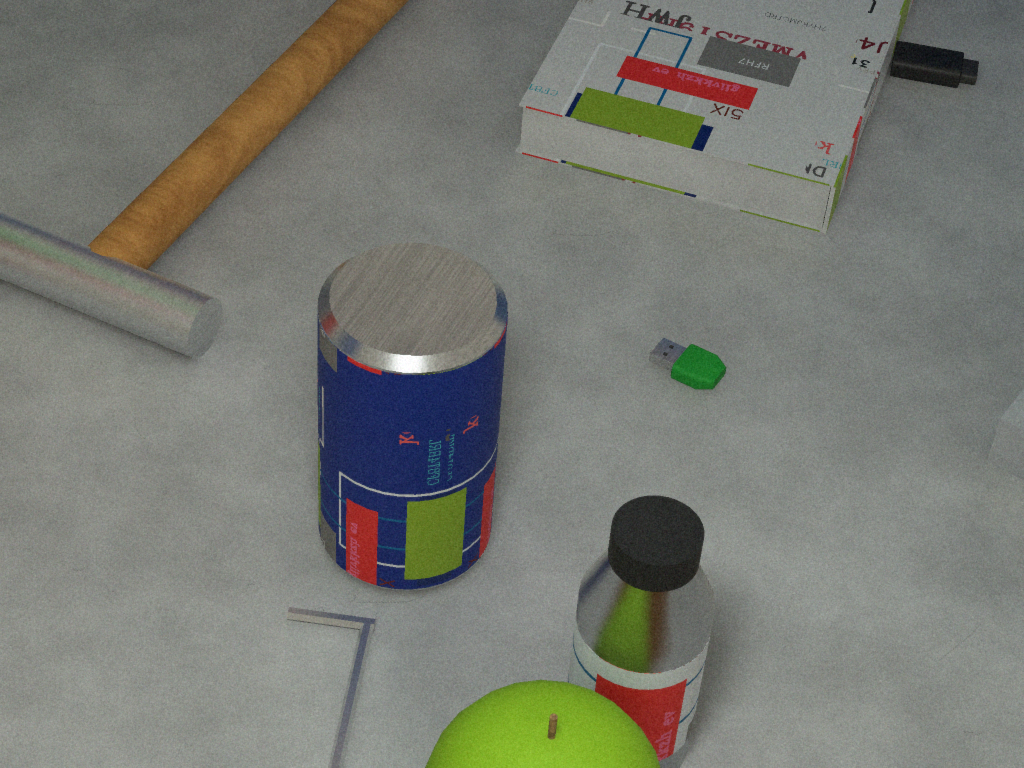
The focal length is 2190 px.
- Determine the distance from the plug @ <932, 65> to the point at <715, 576>. Answer in centimetres. No need to be exact.
= 35
- Determine the distance from the bottle @ <647, 621> to the point at <576, 653>. Answer in centimetres. No need to be exact.
= 4
- Determine the distance from the can @ <408, 413> to the USB stick @ <689, 364>. Answer in centimetres. No need to be exact.
= 19
